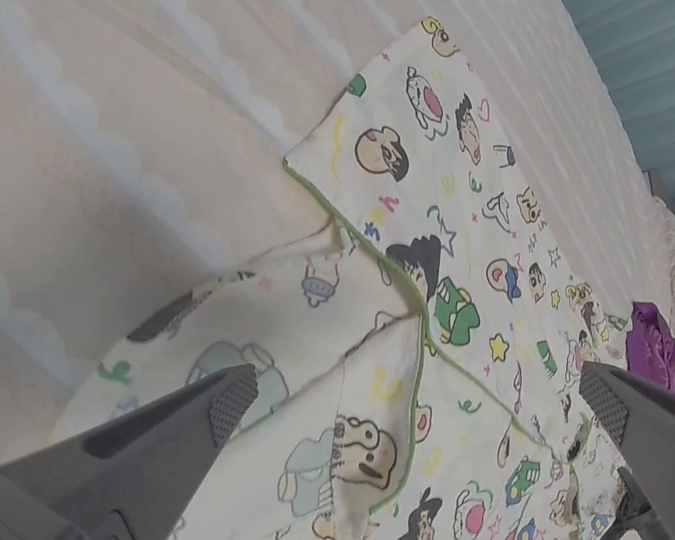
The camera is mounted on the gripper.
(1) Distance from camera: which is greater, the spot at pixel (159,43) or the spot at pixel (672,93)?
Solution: The spot at pixel (672,93) is more distant.
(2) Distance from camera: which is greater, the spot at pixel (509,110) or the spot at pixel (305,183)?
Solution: The spot at pixel (509,110) is more distant.
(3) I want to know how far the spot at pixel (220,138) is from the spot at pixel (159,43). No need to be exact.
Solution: About 0.06 meters.
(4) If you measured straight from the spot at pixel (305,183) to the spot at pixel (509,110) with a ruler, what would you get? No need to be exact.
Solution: About 0.30 meters, straight-line.
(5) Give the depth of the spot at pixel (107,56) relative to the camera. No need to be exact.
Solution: Roughly 0.13 meters from the viewpoint.
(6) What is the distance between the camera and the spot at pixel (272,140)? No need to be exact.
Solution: I'd say 0.18 meters.
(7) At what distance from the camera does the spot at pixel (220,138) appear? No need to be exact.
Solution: Its depth is about 0.17 meters.
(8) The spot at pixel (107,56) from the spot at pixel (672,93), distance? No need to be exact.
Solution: They're about 1.82 meters apart.
